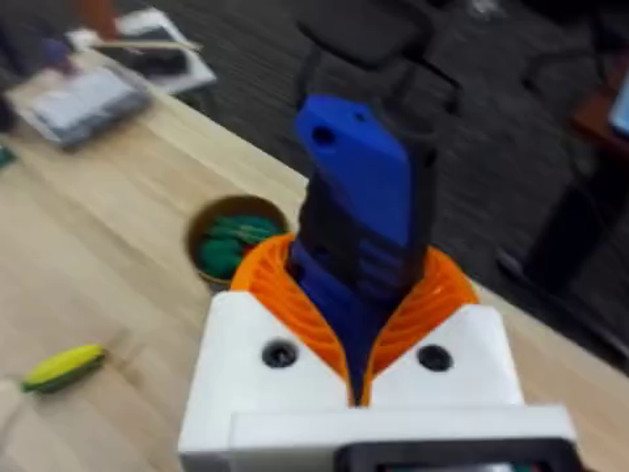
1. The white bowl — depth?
No white bowl in view, so I can't say.
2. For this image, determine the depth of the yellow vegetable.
59.7 cm
